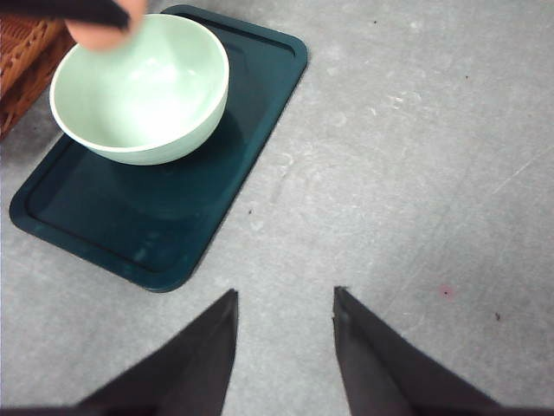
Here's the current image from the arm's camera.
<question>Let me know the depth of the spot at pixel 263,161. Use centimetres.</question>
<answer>33.4</answer>
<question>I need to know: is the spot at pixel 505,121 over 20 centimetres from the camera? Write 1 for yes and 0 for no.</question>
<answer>1</answer>
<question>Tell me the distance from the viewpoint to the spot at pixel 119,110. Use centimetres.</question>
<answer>33.5</answer>
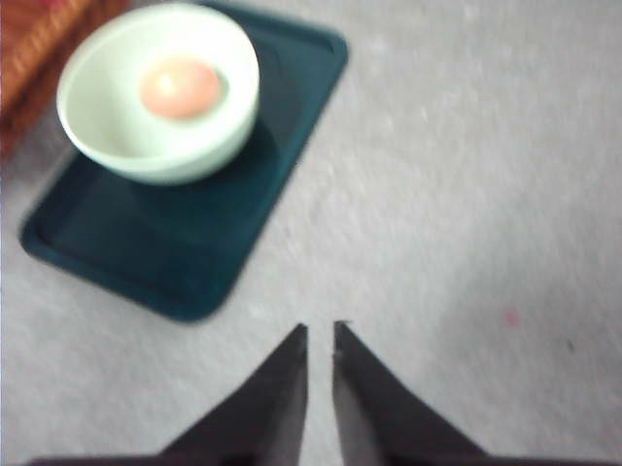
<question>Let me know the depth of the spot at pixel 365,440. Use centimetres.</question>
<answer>7.6</answer>
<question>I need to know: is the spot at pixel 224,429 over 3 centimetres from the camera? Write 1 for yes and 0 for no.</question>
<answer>1</answer>
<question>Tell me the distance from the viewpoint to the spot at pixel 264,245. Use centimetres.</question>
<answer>31.2</answer>
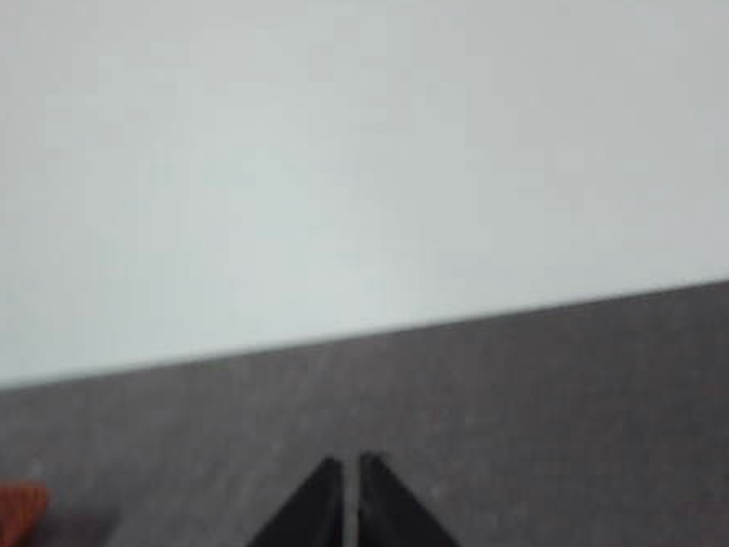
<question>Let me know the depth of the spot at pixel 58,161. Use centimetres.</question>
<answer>79.6</answer>
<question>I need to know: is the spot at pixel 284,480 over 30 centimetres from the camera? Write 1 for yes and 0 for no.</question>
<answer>1</answer>
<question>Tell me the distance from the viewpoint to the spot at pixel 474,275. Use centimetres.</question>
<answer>76.1</answer>
